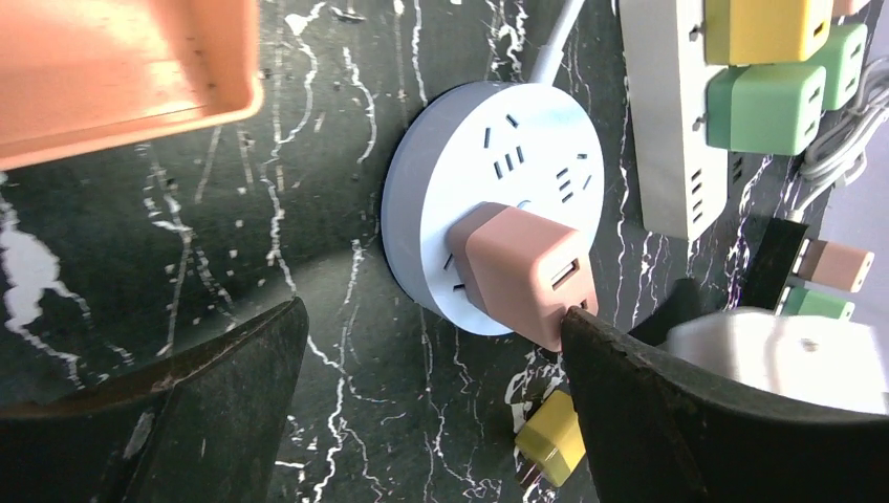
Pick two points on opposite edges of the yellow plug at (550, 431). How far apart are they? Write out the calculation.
Physical size ≈ 3.9 cm
Opposite edges: (533, 416), (581, 458)
Size in pixels = √((581 - 533)² + (458 - 416)²) = 64 px
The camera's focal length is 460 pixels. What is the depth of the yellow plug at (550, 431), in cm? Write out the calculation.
Distance from the camera = focal length · physical size / size in pixels = 460 · 3.9 / 64 = 28.0 cm
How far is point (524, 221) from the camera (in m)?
0.152
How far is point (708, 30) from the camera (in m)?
0.228
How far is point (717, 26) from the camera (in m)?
0.223
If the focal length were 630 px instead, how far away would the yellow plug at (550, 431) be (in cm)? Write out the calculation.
Distance from the camera = focal length · physical size / size in pixels = 630 · 3.9 / 64 = 38.4 cm
